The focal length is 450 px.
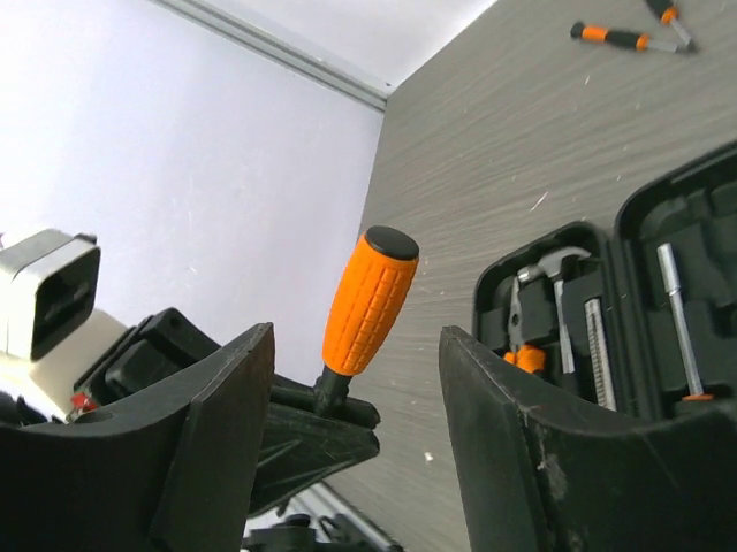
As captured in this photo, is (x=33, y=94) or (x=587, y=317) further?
(x=33, y=94)

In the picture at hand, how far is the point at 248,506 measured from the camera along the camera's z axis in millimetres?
116

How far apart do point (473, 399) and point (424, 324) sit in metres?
0.47

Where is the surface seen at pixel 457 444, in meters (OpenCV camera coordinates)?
(0.026, 0.044, 0.123)

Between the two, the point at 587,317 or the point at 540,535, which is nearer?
the point at 540,535

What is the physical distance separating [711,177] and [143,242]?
713 mm

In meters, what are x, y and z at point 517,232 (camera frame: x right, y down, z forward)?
(0.159, -0.049, 0.461)

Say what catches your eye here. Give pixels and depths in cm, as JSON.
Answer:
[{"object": "orange handle", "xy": [369, 299], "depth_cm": 16.4}]

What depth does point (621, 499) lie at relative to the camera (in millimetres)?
52

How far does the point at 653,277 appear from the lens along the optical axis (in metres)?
0.30

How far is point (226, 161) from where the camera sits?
0.78m

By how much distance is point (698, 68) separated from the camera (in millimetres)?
336

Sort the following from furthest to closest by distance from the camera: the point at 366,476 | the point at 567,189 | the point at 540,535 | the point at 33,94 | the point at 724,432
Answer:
the point at 33,94 → the point at 366,476 → the point at 567,189 → the point at 540,535 → the point at 724,432

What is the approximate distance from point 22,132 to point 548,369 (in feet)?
2.50

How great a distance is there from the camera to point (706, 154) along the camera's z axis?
11.04 inches

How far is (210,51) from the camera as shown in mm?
781

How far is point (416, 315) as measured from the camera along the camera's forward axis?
0.59 meters
